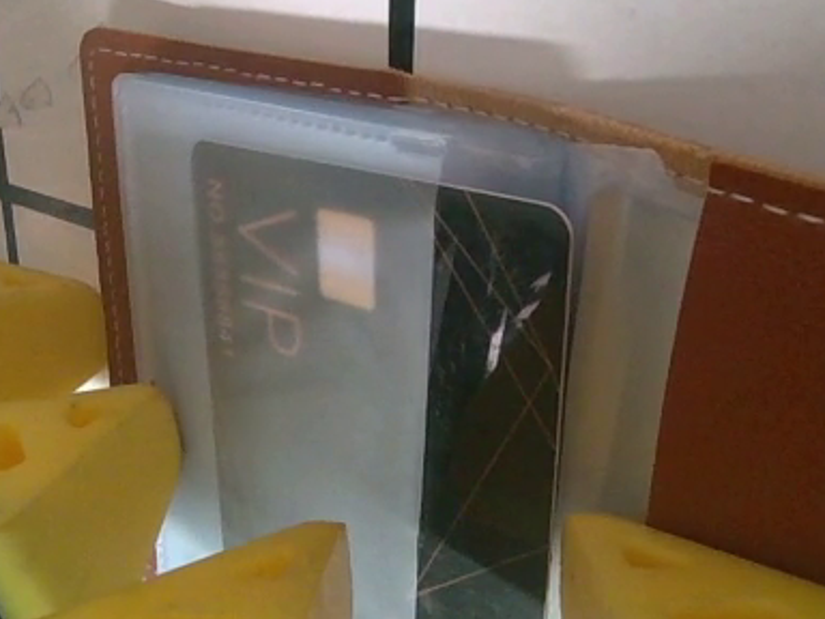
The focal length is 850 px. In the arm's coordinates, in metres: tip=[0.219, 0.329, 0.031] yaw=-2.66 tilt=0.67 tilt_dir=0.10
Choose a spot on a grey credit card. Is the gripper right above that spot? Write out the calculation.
Grey credit card: at (385, 310)
Going straight down, the gripper lands at: (476, 545)
Offset right in the image ~ -0.011 m
Offset up in the image ~ 0.026 m
Image right, in the arm's axes = (cos(yaw), sin(yaw)) = (cos(-2.66), sin(-2.66)) = (-0.886, -0.463)
Image up, in the arm's axes = (-sin(yaw), cos(yaw)) = (0.463, -0.886)
Move = offset right * image right + offset up * image up = -0.011 * (-0.886, -0.463) + 0.026 * (0.463, -0.886) = (0.022, -0.018) m
Target = tip + move = (0.219, 0.329) + (0.022, -0.018) = (0.241, 0.311) m
Distance to move = sqrt(0.022**2 + (-0.018)**2) = 0.028 m
Lined up (within 0.02 m)? 0.028 >= 0.02, so no
